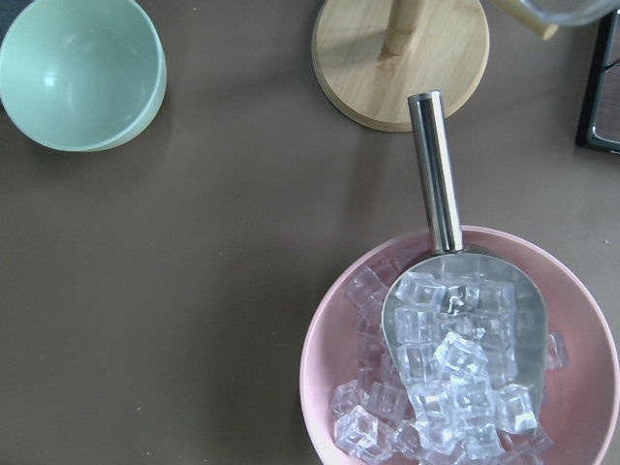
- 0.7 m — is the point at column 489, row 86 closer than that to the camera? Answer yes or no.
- yes
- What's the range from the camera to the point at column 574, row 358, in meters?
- It's about 0.311 m away.
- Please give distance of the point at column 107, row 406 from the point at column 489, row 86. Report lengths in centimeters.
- My estimate is 43.5 cm.
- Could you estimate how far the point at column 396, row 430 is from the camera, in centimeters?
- The camera is 32.3 cm from the point at column 396, row 430.
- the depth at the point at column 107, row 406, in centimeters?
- Roughly 39.4 cm.
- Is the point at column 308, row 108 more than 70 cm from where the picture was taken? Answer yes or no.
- no
